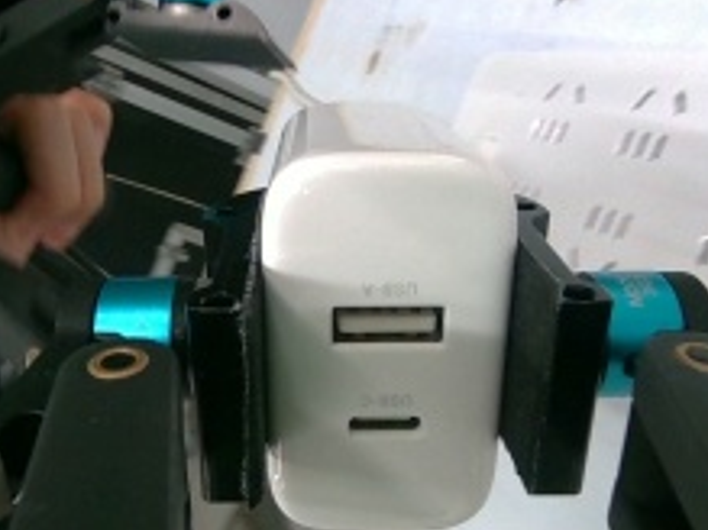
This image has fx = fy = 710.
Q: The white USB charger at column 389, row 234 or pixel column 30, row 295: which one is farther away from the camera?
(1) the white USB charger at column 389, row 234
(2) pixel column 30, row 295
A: (2) pixel column 30, row 295
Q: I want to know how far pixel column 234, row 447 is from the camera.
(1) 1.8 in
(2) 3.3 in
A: (2) 3.3 in
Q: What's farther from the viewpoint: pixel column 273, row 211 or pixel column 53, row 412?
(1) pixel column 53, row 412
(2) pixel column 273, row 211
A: (2) pixel column 273, row 211
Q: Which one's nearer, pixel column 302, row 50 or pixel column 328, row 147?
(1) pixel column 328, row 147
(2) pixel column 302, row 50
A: (1) pixel column 328, row 147
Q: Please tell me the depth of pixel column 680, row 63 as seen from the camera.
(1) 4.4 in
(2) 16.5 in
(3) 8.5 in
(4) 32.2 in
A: (3) 8.5 in
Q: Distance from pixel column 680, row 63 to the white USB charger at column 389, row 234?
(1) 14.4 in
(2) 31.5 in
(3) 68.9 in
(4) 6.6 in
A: (4) 6.6 in
